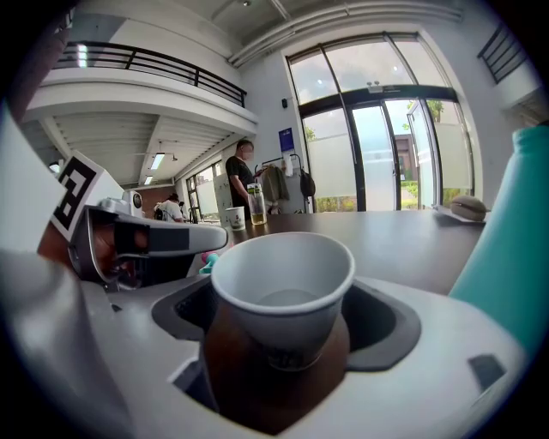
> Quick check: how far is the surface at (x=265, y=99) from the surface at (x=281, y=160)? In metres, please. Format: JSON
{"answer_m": 1.624}
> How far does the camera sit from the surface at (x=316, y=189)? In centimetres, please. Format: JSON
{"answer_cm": 261.2}
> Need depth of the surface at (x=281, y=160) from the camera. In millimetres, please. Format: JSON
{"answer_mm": 2382}
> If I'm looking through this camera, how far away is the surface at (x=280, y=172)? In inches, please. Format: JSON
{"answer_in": 93.8}
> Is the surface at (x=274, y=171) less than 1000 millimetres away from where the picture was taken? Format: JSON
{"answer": false}
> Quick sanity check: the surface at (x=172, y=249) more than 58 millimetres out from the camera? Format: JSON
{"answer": true}
